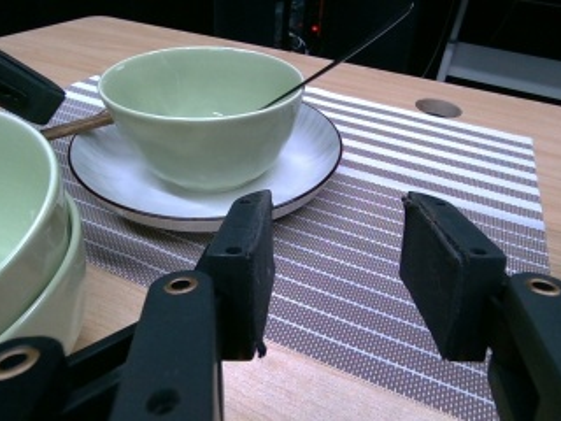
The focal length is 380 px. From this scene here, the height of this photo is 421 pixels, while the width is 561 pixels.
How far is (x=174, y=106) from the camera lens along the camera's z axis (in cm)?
28.4

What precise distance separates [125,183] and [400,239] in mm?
184

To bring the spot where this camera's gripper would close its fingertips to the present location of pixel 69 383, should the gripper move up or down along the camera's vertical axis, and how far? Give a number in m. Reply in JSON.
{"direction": "down", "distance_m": 0.020}

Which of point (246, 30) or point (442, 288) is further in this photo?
point (246, 30)

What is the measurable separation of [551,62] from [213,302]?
1888 millimetres

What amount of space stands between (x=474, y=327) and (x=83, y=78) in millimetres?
460

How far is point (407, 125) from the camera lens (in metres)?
0.361

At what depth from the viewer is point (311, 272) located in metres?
0.214

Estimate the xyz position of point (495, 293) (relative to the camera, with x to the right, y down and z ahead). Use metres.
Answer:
(0.042, 0.016, 0.071)

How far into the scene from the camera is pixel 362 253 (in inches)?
8.90

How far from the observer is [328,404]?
0.519 ft

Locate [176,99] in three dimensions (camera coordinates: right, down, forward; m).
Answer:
(-0.076, -0.082, 0.284)

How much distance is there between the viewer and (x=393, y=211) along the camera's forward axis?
25.8 centimetres

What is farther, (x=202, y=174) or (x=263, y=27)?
(x=263, y=27)

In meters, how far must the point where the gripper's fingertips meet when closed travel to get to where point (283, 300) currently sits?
0.098

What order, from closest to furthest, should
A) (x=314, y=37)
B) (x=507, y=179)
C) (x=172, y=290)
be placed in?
(x=172, y=290) → (x=507, y=179) → (x=314, y=37)

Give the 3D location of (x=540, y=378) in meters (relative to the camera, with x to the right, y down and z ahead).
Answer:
(0.038, 0.025, 0.053)

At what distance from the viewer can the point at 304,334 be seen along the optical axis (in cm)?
18.4

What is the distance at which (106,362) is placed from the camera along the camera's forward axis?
6.7cm

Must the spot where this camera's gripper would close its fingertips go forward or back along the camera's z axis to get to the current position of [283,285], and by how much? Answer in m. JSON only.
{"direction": "forward", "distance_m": 0.096}

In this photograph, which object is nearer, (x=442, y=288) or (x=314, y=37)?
(x=442, y=288)

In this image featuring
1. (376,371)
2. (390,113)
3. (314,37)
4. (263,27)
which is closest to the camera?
(376,371)

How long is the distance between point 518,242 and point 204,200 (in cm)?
20.5

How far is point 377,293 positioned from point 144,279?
4.92 inches

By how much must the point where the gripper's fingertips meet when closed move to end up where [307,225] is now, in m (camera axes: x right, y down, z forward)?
(0.001, 0.003, 0.133)

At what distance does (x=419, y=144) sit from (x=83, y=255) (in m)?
0.282

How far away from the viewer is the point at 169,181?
26.1cm
